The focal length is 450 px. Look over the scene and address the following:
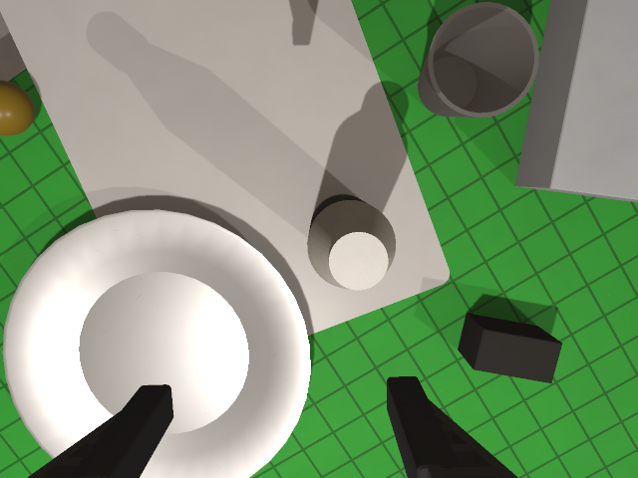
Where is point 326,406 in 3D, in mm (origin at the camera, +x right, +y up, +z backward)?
(7, -155, -417)

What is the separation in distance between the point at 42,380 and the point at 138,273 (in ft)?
0.421

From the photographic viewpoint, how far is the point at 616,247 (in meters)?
0.395

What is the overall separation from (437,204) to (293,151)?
0.432 ft

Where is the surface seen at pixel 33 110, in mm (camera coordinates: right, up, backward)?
(-230, 104, -364)

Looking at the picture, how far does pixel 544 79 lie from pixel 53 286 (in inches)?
17.31

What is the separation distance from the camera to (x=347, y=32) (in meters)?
0.371

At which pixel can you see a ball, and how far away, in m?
(14, 110), 0.347 m

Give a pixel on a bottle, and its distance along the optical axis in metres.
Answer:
(353, 247), 0.227 metres

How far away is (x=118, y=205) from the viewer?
0.391m

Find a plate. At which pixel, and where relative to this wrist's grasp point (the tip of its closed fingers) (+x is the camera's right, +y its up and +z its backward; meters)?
[159, 329], offset (-0.130, -0.033, -0.268)

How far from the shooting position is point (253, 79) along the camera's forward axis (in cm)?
37.6

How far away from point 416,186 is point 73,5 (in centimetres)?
31.9

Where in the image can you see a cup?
[478,63]

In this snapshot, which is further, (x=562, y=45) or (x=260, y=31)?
(x=260, y=31)

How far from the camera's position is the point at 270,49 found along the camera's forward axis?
0.373 m

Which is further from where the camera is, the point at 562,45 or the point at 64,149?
the point at 64,149

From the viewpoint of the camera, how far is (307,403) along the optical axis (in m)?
0.416

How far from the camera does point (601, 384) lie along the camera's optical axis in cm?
41.3

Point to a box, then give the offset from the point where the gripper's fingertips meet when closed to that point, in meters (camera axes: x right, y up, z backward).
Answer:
[508, 348], offset (0.164, -0.040, -0.228)

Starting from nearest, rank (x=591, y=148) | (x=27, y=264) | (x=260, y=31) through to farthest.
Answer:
(x=591, y=148)
(x=260, y=31)
(x=27, y=264)

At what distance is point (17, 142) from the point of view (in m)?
0.384
